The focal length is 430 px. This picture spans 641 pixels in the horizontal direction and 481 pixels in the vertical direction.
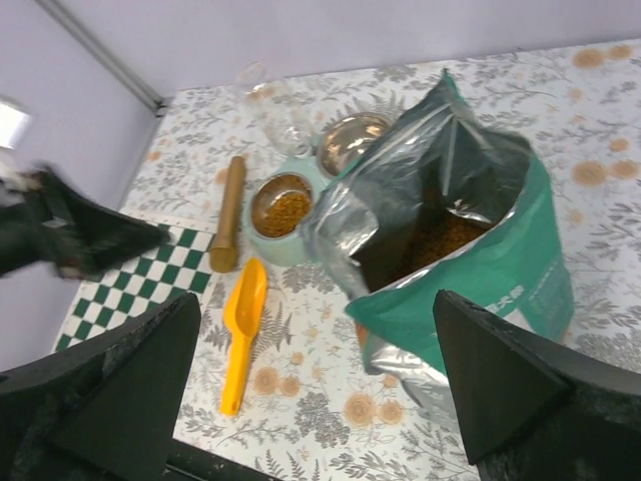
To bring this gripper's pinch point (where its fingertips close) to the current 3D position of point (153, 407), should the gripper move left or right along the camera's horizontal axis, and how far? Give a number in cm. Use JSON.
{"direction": "left", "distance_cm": 4.1}

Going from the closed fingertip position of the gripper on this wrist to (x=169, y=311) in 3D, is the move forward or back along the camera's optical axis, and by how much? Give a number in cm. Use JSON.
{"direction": "back", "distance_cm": 2.8}

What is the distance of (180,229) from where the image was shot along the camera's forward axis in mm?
830

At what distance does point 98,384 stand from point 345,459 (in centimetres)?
52.4

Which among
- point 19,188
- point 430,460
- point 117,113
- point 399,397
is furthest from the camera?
point 117,113

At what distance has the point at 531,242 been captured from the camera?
235mm

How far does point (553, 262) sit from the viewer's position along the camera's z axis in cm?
26.1

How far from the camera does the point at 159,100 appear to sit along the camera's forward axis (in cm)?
107.8

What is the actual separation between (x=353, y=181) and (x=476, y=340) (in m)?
0.19

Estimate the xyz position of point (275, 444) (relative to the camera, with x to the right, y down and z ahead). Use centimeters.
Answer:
(-6.0, 27.5, 57.9)

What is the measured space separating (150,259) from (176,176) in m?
0.19

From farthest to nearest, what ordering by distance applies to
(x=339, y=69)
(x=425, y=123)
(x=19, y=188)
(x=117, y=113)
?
(x=117, y=113) → (x=339, y=69) → (x=19, y=188) → (x=425, y=123)

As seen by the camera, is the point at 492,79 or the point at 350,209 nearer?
the point at 350,209

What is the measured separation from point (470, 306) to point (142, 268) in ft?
2.62

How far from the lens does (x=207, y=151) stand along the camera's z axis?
0.90 m

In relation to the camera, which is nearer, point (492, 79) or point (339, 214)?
point (339, 214)

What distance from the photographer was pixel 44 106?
856 millimetres

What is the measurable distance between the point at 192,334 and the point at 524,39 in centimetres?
74.4

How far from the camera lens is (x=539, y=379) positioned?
0.260 ft

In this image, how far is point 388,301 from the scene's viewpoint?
0.739 ft

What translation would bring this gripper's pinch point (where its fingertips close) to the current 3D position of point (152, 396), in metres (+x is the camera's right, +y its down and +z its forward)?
(-0.041, 0.019, -0.041)

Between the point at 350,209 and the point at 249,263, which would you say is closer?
the point at 350,209

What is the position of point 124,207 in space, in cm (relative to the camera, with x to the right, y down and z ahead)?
(-42.0, -7.0, 92.5)

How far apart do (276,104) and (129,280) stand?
450mm

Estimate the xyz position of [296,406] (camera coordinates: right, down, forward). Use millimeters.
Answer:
(-32, 227, 591)

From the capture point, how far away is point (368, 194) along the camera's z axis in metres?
0.29

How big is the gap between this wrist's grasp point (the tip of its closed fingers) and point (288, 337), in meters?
0.51
